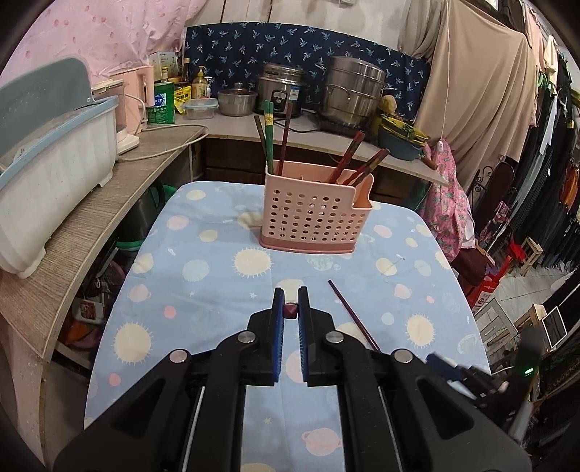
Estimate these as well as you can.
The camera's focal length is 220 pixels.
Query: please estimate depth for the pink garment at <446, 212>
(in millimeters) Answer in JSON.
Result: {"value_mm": 911}
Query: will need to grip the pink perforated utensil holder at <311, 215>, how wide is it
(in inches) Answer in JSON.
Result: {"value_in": 7.0}
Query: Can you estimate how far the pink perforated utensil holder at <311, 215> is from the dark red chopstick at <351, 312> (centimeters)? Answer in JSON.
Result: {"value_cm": 16.7}
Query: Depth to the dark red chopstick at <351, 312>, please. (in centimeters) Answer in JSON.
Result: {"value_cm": 32.9}
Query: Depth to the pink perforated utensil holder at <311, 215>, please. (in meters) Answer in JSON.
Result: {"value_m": 0.356}
